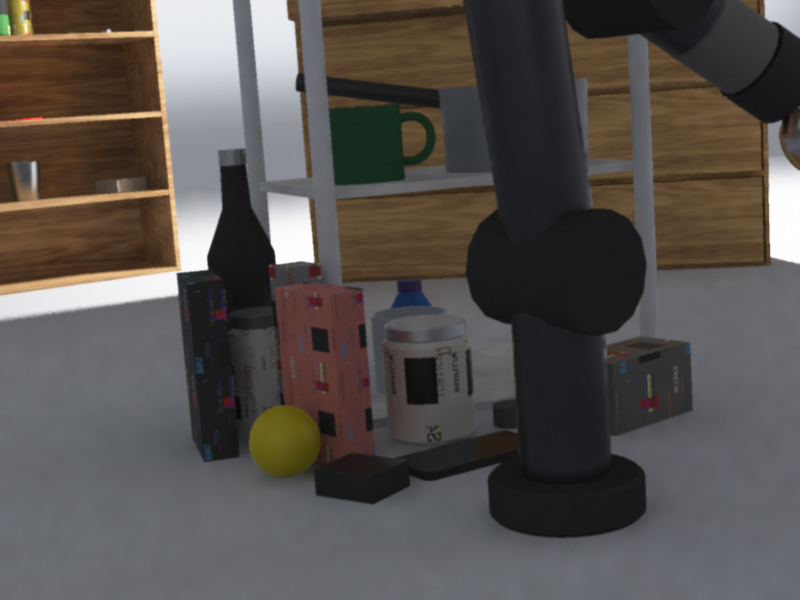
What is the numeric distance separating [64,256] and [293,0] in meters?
0.945

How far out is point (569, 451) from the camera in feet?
3.177

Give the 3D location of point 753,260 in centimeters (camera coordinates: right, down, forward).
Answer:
(64.3, -7.2, 227.4)

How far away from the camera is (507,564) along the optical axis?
911 millimetres

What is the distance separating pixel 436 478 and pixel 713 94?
1344 mm

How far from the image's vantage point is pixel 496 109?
929 millimetres

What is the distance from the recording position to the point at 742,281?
2.124 m

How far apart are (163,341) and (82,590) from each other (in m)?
1.043

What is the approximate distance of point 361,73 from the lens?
7.781 ft

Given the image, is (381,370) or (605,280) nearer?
(605,280)

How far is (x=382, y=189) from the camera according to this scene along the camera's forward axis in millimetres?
1294

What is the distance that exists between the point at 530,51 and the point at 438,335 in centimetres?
38.4

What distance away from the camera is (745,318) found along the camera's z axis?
5.875ft

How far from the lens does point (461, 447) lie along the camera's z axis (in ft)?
3.927

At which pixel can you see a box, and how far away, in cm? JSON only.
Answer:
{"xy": [362, 478], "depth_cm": 107.1}

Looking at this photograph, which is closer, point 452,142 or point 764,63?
point 764,63

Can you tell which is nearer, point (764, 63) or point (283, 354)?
point (764, 63)

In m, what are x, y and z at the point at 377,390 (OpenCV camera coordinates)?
(-0.026, 0.104, 1.444)
